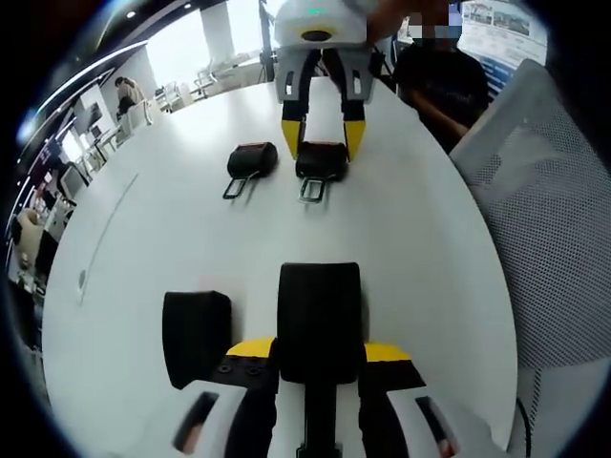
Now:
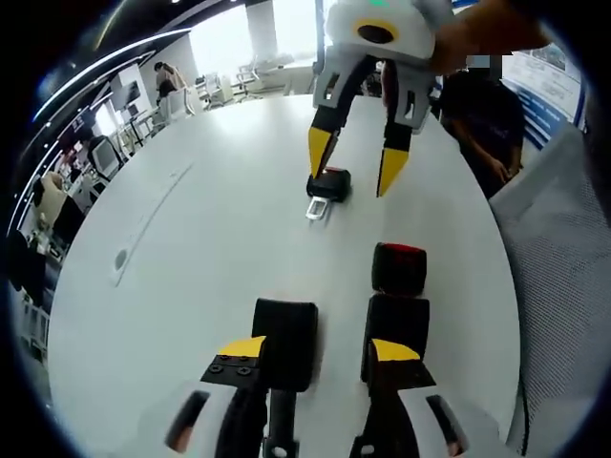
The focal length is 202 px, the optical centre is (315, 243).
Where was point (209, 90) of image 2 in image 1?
[169, 99]
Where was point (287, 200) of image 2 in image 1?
[215, 186]
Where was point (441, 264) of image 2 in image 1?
[392, 226]
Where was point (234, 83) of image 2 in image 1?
[193, 89]
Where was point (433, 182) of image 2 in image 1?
[380, 142]
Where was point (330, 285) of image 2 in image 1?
[252, 267]
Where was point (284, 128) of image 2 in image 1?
[225, 119]
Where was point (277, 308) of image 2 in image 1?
[185, 297]
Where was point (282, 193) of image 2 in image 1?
[211, 180]
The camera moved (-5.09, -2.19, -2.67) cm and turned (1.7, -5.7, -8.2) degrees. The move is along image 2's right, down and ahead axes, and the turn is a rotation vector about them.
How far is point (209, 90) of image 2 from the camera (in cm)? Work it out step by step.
In image 1: (169, 99)
Lens distortion: too large to triangulate
Estimated depth ≈ 255.3 cm
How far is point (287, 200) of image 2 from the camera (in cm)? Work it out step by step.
In image 1: (215, 186)
Lens distortion: too large to triangulate
Estimated depth ≈ 24.9 cm
